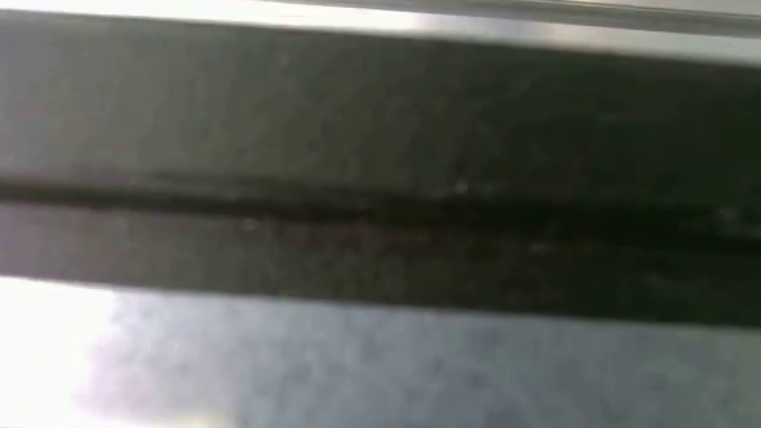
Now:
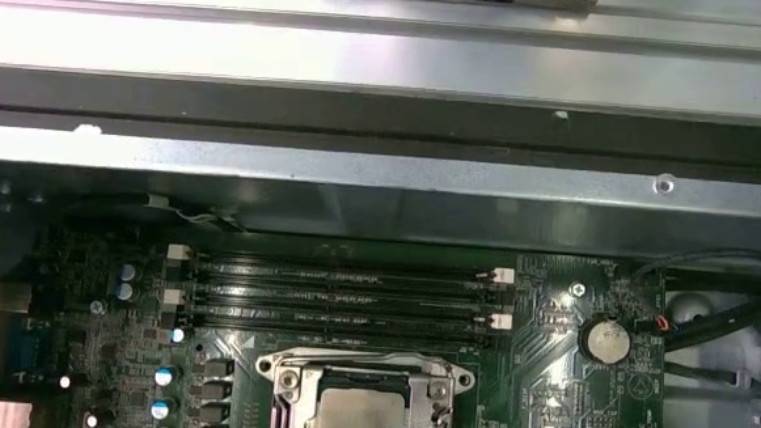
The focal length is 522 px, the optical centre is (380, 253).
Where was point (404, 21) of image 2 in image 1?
out of view
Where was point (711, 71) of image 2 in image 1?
out of view
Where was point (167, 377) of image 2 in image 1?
out of view
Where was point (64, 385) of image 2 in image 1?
out of view
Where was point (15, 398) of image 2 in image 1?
out of view
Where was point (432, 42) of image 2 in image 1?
[452, 20]
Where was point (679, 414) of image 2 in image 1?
out of view
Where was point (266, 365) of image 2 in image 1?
out of view
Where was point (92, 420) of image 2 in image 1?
out of view
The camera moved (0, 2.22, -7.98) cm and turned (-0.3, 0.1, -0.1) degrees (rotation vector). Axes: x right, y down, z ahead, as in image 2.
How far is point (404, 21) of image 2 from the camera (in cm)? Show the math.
In image 1: out of view, so can't triangulate
Depth ≈ 28.9 cm
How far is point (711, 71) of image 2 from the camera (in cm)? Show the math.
In image 1: out of view, so can't triangulate
Depth ≈ 28.9 cm
